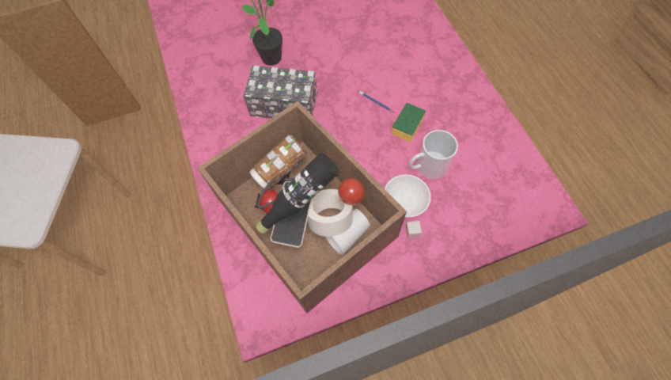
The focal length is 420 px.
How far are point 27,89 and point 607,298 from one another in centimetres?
306.7

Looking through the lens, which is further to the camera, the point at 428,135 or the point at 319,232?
the point at 428,135

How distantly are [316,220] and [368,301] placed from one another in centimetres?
23.9

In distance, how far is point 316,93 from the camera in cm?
129.3

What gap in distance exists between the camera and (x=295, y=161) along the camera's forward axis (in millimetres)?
1079

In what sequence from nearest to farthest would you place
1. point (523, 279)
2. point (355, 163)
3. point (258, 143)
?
point (523, 279)
point (355, 163)
point (258, 143)

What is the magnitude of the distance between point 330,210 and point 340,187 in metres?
0.168

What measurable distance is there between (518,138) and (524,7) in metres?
1.718

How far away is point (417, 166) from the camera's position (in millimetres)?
1148

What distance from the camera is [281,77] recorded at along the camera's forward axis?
3.952ft

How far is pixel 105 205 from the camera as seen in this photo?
2018mm

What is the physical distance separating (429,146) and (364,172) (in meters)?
0.279

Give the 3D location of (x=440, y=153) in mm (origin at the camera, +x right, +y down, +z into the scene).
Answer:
(295, -104, 1190)

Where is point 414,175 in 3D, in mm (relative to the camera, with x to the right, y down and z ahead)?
(218, -40, 1170)

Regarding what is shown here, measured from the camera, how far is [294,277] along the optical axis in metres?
1.050

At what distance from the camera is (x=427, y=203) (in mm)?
1088

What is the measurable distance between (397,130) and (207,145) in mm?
549

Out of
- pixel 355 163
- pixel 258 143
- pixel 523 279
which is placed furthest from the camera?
pixel 258 143

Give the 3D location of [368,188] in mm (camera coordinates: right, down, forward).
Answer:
(79, -3, 1016)

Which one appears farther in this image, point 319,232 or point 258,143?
point 258,143

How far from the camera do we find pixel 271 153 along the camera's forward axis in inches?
42.27

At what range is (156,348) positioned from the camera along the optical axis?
173.1cm
